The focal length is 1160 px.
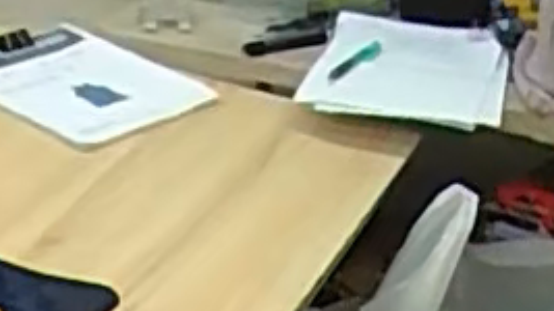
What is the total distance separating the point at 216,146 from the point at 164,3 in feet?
1.326

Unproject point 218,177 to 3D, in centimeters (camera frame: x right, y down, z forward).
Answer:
(-6.2, 2.3, 125.2)

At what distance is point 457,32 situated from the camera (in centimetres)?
149.6

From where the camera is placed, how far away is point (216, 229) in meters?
1.164

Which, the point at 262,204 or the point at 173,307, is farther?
the point at 262,204

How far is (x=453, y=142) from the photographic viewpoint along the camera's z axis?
1.453 m

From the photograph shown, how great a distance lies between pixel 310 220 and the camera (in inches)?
45.06

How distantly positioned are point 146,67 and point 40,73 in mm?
125

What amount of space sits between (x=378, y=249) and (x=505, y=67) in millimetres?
344

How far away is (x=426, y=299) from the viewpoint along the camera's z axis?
4.078ft

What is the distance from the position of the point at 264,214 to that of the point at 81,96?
1.069 ft

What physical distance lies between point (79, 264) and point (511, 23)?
0.697 meters

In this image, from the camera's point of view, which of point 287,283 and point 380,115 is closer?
point 287,283

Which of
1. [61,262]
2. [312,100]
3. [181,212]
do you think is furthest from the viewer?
[312,100]

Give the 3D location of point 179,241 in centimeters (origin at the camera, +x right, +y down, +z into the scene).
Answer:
(-9.4, 8.4, 113.4)

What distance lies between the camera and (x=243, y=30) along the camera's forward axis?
5.149 feet

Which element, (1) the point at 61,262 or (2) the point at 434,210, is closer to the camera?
(1) the point at 61,262

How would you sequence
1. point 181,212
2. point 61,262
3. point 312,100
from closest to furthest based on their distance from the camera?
1. point 61,262
2. point 181,212
3. point 312,100

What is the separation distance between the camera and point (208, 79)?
1423mm

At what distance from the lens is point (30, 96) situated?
1388 millimetres

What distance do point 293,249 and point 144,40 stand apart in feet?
1.564

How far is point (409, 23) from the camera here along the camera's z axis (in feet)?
4.844

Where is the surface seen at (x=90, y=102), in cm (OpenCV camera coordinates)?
(-21.6, -6.1, 136.6)
